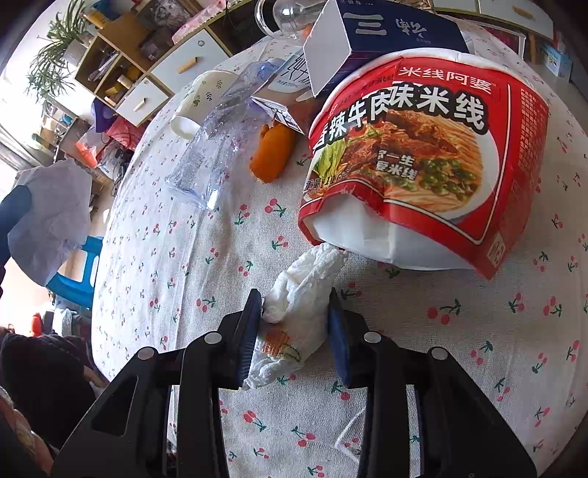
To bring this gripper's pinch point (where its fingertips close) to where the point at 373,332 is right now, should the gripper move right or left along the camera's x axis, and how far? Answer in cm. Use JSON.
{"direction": "right", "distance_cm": 3.0}

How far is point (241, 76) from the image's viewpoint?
176 mm

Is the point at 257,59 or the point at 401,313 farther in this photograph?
the point at 257,59

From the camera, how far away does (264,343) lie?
101 millimetres

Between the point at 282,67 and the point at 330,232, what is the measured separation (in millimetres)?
149

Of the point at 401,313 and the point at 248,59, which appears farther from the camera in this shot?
the point at 248,59

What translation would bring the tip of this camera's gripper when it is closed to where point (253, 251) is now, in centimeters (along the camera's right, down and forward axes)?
(-3.0, -2.9, 3.1)

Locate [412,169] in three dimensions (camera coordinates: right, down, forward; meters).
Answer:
(0.035, -0.021, 0.058)

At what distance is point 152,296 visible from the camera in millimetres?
194

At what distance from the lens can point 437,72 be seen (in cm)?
5.6

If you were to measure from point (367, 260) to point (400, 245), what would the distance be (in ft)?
0.20

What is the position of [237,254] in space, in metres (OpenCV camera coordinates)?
(-0.042, 0.011, 0.164)

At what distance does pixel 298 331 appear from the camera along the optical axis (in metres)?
0.10

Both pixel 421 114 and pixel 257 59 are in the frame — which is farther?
pixel 257 59

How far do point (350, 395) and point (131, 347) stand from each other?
0.792ft

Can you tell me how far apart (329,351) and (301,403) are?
3.8 cm

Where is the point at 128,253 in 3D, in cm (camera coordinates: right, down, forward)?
(-22.8, 1.8, 25.2)

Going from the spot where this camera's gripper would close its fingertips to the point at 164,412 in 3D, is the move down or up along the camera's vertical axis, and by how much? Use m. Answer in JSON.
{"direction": "down", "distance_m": 0.020}

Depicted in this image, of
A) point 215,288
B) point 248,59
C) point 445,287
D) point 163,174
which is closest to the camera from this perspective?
point 445,287

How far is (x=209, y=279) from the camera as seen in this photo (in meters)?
0.16

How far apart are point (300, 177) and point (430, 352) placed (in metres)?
0.14

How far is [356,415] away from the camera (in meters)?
0.09

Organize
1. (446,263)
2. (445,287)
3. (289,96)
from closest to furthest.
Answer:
(446,263) → (445,287) → (289,96)

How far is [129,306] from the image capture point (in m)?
0.21

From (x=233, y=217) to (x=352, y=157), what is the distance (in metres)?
0.12

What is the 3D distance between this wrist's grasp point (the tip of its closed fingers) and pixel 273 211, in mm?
68

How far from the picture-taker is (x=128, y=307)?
21.3 centimetres
